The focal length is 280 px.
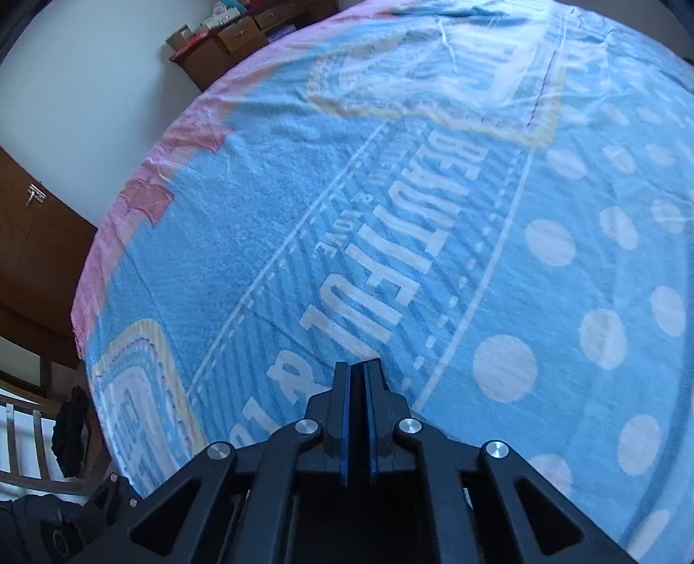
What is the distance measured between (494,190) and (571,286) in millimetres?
73

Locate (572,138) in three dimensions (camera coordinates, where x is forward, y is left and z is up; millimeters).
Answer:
(142, -168, 112)

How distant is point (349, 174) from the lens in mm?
196

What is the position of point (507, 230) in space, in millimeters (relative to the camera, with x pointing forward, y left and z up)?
(136, -87, 29)

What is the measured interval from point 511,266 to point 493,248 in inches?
0.55

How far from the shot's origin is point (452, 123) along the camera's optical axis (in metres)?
0.184

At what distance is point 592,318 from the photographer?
9.8 centimetres

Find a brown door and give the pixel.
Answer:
[22,236]

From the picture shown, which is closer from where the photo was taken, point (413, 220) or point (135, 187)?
point (413, 220)

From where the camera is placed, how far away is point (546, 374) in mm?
99

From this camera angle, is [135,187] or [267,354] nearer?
[267,354]

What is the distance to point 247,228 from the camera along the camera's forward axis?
0.698 feet

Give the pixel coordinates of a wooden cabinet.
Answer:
(240,39)

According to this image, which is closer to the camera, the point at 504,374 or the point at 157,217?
the point at 504,374

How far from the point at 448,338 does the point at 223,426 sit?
0.451 feet

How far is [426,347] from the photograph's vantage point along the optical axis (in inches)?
4.95

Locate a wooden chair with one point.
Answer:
(22,440)

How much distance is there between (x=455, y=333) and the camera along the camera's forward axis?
0.406 ft

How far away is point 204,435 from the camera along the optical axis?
0.484ft

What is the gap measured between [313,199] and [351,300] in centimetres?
8.8
